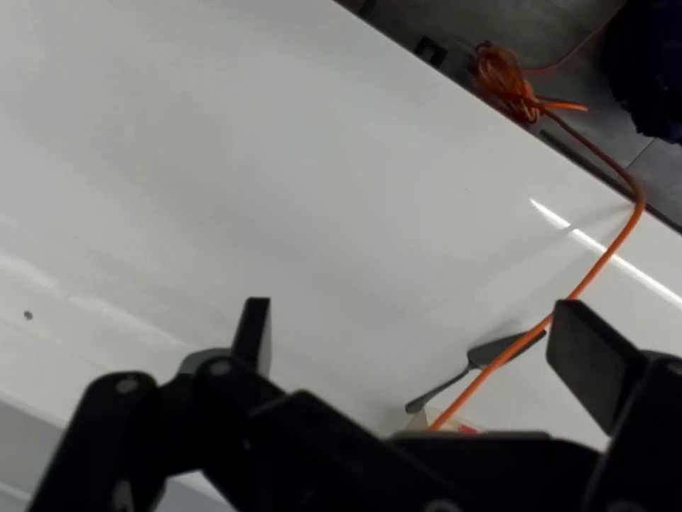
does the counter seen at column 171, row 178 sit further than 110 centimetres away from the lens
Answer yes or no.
No.

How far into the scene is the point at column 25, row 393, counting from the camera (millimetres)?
About 657 millimetres.

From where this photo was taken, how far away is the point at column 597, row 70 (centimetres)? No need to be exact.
About 132 centimetres.

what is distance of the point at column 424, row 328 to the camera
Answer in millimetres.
About 683 millimetres.

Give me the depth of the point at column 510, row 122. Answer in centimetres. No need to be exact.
About 56 centimetres.

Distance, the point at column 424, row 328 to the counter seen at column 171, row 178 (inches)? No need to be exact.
About 14 inches.

